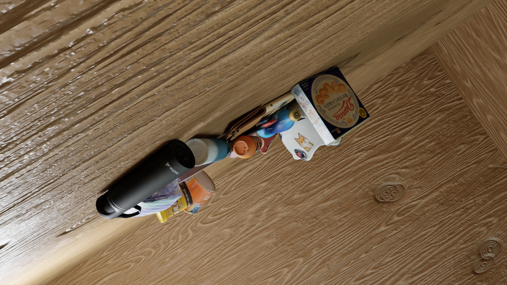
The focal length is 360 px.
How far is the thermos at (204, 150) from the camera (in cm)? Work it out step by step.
Edge pixels: (185, 143), (228, 143)
Actual size across the view ~ 10.8 cm
Size in the image = 228 - 185 = 43 px
Depth = focal length * actual size / size in the image = 360 * 10.8 / 43 = 90.4 cm
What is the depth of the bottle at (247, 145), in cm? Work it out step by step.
Edge pixels: (232, 146), (262, 146)
Actual size across the view ~ 9.1 cm
Size in the image = 262 - 232 = 30 px
Depth = focal length * actual size / size in the image = 360 * 9.1 / 30 = 109.2 cm
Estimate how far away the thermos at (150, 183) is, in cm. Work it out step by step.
Edge pixels: (103, 217), (188, 146)
Actual size across the view ~ 23.6 cm
Size in the image = sqrt((188 - 103)**2 + (217 - 146)**2) = 111 px
Depth = focal length * actual size / size in the image = 360 * 23.6 / 111 = 76.5 cm
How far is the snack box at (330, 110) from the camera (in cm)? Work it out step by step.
Edge pixels: (310, 77), (347, 132)
Actual size across the view ~ 18.6 cm
Size in the image = sqrt((347 - 310)**2 + (132 - 77)**2) = 66 px
Depth = focal length * actual size / size in the image = 360 * 18.6 / 66 = 101.5 cm
